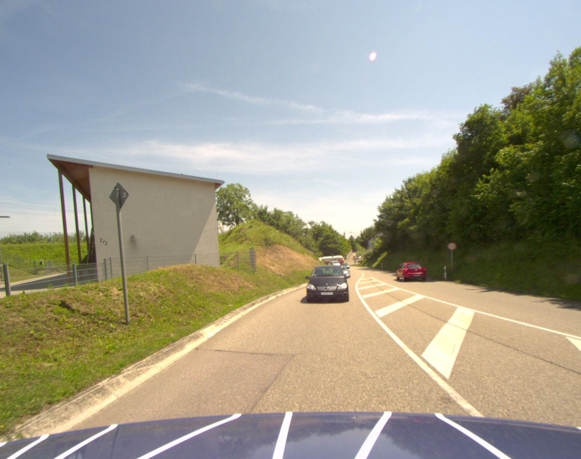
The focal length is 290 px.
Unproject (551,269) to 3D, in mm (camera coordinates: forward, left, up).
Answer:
(13998, -12561, -1974)

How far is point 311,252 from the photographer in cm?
5817

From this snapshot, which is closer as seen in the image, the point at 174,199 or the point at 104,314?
the point at 104,314

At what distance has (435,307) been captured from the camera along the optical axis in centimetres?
1092

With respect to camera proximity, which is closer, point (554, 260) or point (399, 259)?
point (554, 260)

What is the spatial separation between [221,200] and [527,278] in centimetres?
4637

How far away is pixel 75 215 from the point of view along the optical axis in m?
18.5

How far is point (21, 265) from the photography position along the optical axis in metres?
29.1

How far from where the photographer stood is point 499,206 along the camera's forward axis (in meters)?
19.9

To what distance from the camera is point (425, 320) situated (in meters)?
8.56

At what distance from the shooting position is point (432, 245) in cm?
3255

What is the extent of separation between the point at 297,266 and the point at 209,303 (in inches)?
791

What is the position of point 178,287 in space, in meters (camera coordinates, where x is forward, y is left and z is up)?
(9.83, 3.86, -2.01)

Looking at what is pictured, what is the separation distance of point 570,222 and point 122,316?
1964cm

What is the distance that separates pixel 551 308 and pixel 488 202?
13.7 metres

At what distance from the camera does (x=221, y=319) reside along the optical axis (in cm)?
841

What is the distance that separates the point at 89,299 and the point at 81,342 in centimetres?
163

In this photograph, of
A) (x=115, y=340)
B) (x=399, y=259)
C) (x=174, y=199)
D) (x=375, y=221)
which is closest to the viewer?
(x=115, y=340)

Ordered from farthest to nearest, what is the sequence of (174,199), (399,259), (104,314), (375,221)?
(375,221) → (399,259) → (174,199) → (104,314)

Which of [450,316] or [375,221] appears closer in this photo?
[450,316]

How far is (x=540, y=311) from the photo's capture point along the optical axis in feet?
31.1

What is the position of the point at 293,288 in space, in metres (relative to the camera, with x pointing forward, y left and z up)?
(19.46, -0.16, -4.05)

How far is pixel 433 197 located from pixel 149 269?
2906 cm
